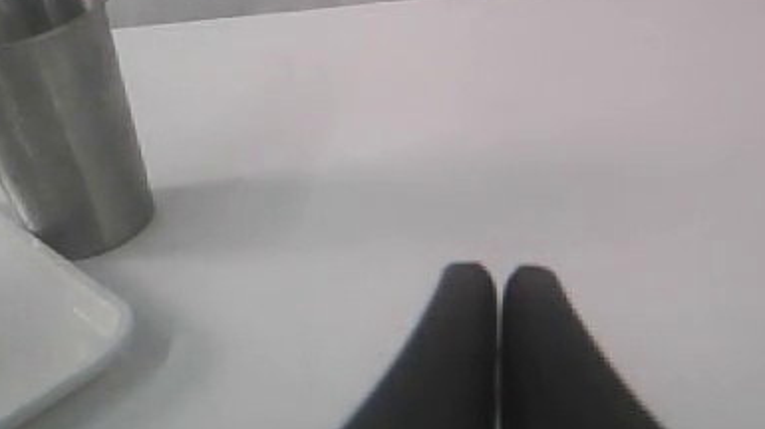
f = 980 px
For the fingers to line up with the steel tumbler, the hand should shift 20.2 centimeters left.
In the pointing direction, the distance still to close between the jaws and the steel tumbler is 32.9 centimeters.
